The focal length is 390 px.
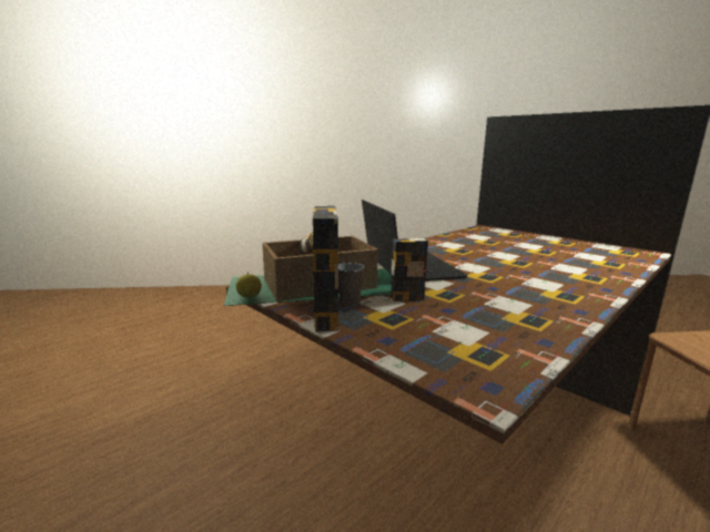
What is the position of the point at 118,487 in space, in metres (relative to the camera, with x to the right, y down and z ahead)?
(-0.865, 0.808, 1.422)

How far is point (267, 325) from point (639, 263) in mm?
2156

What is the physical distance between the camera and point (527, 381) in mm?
702

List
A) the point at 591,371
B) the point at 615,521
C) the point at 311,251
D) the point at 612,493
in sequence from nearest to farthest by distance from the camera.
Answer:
the point at 311,251 → the point at 615,521 → the point at 612,493 → the point at 591,371

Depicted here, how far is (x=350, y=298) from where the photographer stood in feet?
3.38

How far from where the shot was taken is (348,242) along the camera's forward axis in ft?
4.25

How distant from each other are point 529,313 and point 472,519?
79.8cm

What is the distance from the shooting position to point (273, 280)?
1071 mm

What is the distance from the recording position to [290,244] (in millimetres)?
1222

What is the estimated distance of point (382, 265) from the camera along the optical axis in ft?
4.49

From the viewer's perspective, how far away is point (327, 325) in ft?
2.90

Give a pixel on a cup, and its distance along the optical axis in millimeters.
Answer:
(350, 283), 1013 millimeters

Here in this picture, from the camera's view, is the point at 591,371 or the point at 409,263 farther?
the point at 591,371

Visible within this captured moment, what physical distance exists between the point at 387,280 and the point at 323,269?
42.3 centimetres

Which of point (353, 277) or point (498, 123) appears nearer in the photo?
point (353, 277)

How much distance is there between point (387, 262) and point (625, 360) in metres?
1.33

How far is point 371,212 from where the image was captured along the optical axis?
1356 mm

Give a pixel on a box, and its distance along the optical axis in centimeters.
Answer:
(325, 267), 84.4 centimeters

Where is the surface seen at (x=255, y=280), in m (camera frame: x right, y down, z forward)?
(-0.270, 0.041, 1.058)
